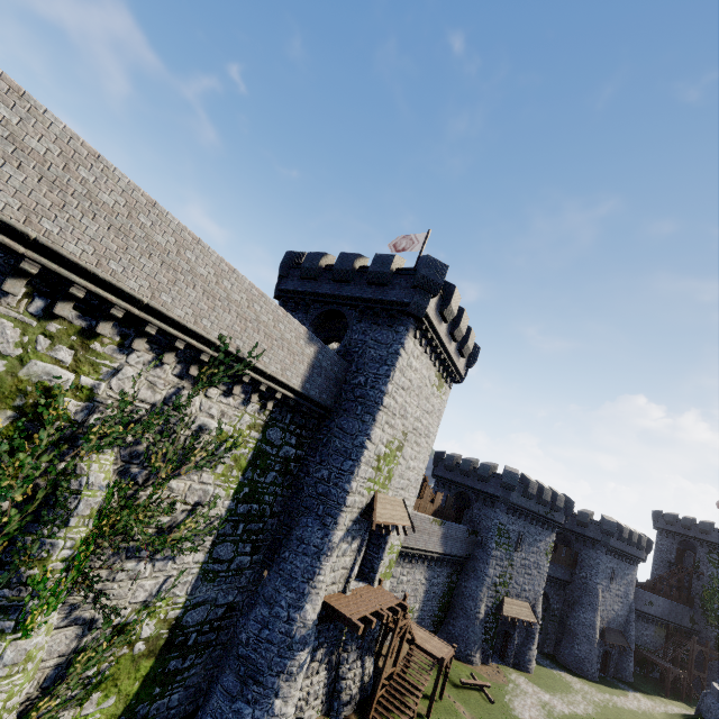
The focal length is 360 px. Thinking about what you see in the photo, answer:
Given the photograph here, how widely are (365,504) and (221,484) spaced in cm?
741

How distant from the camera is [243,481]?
15000 mm

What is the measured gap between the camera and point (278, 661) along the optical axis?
562 inches

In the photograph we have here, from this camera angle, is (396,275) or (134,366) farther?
(396,275)

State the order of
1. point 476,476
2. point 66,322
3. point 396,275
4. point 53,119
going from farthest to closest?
1. point 476,476
2. point 396,275
3. point 66,322
4. point 53,119

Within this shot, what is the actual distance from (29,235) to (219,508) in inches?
427

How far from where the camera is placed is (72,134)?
810 cm

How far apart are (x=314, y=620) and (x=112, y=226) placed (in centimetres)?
1630

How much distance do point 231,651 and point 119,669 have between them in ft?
15.1

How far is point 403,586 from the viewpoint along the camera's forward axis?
2892 cm

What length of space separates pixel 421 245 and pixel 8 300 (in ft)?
65.2

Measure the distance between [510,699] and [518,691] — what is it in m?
2.62

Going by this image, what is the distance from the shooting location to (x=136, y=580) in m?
11.3

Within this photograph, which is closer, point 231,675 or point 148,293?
point 148,293

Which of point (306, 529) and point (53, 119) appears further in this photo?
point (306, 529)

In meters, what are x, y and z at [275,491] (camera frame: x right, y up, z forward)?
(-3.91, -6.17, 16.81)

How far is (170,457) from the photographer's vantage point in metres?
11.6

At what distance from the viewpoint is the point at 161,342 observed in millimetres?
11117

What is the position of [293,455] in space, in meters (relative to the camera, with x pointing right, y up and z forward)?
(-3.19, -4.66, 17.44)

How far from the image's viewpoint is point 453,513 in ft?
111

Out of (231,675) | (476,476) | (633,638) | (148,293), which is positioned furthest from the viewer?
(633,638)

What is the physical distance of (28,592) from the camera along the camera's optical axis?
28.8 feet

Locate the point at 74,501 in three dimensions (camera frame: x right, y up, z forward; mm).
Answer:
(-7489, -3737, 9453)
